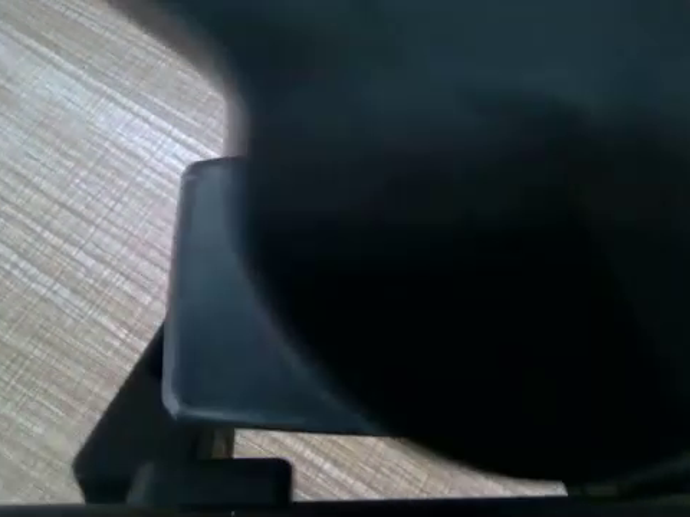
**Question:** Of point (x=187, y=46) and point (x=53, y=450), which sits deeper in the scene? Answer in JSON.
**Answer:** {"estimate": "point (x=187, y=46)"}

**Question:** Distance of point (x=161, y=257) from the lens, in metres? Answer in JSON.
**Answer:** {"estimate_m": 0.160}

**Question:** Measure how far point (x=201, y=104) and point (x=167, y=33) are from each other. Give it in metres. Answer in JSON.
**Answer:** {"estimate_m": 0.034}

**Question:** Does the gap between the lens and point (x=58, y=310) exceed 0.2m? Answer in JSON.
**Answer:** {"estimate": false}

